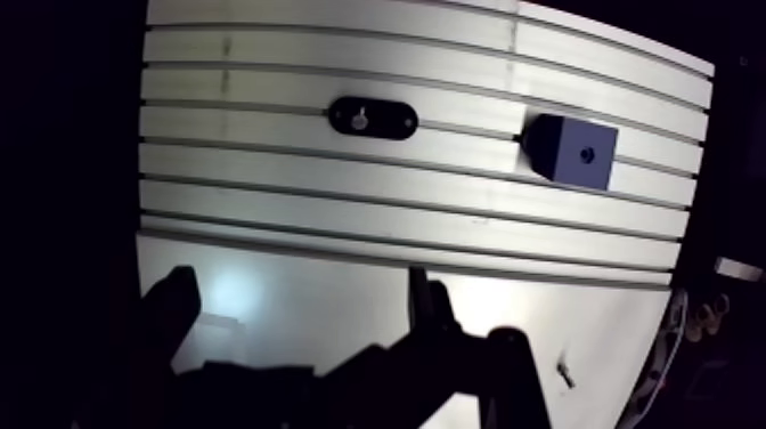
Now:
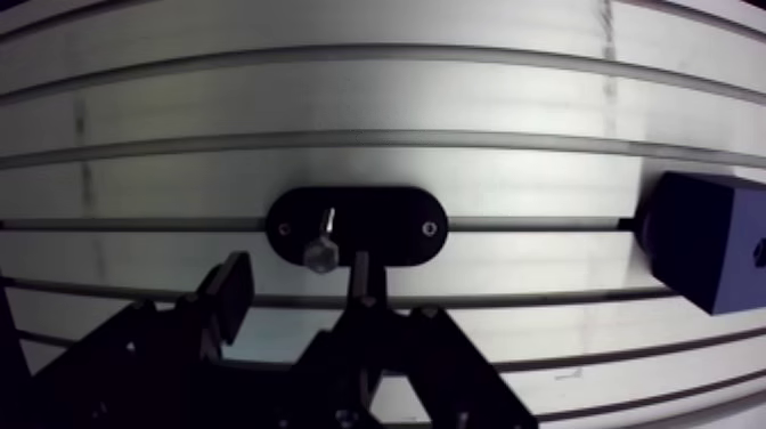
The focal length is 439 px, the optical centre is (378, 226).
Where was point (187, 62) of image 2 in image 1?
[296, 27]
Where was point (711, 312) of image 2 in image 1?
[552, 180]
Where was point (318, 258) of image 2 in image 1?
[357, 122]
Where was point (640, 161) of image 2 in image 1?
[525, 106]
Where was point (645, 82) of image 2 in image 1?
[532, 65]
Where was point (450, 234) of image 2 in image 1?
[419, 128]
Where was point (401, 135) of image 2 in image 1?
[399, 77]
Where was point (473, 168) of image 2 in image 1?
[433, 97]
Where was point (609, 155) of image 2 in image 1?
[506, 100]
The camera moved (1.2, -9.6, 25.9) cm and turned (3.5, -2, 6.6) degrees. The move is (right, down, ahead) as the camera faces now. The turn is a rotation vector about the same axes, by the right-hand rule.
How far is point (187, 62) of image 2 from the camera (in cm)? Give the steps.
Same point in image 1: (296, 27)
Lens distortion: too large to triangulate
Estimated depth ≈ 23.8 cm
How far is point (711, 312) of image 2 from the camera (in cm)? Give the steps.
Same point in image 1: (552, 180)
Lens distortion: too large to triangulate
Estimated depth ≈ 19.3 cm
